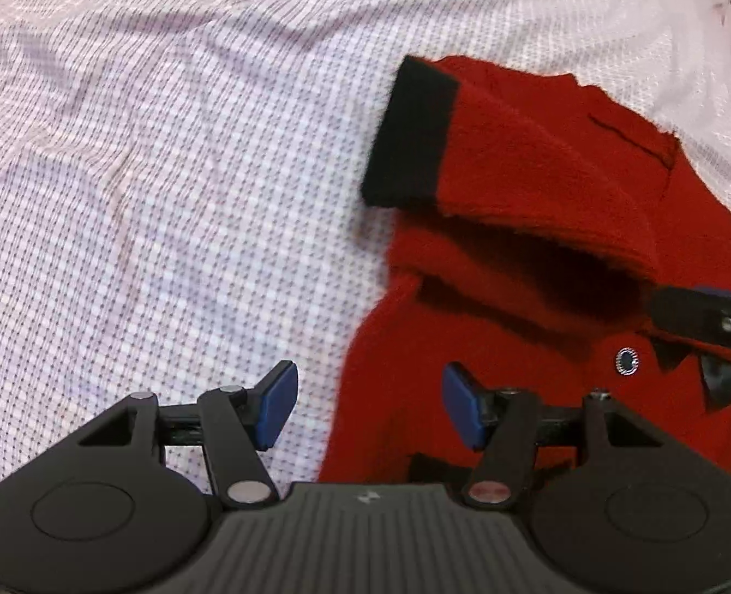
the bed at pixel (x=154, y=152) depth from viewpoint = 0.223 m
range to the surface at (x=301, y=62) = 0.248 m
sensor-to-surface at (x=677, y=222) distance = 0.292 m
the surface at (x=661, y=81) depth = 0.325 m
the surface at (x=374, y=253) z distance from camera = 0.247 m
viewer distance to the surface at (x=298, y=139) = 0.244 m
